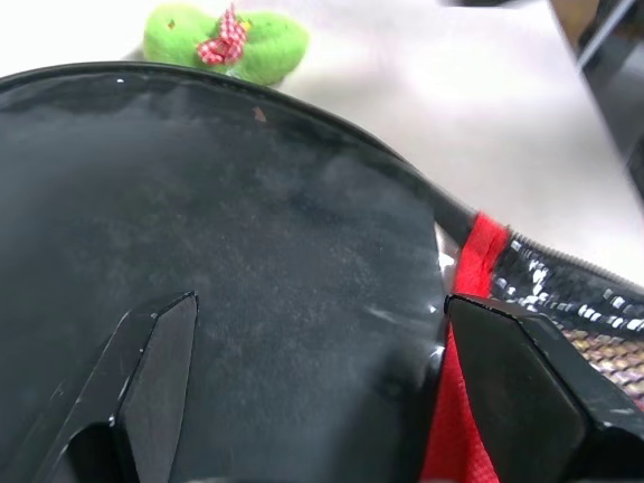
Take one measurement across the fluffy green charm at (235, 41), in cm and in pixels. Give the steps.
Real span ≈ 7.3 cm
Edges: (147, 23), (303, 56)
Apparent span = √((303 − 147)² + (56 − 23)²) = 159 px
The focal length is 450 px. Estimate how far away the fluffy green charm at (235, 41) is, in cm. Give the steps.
Depth = focal length × real span ÷ apparent span = 450 × 7.3 ÷ 159 = 20.7 cm
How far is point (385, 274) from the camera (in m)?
0.129
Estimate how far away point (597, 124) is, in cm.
25.6
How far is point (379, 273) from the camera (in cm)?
12.9
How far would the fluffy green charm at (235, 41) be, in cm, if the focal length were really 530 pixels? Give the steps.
Depth = focal length × real span ÷ apparent span = 530 × 7.3 ÷ 159 = 24.3 cm
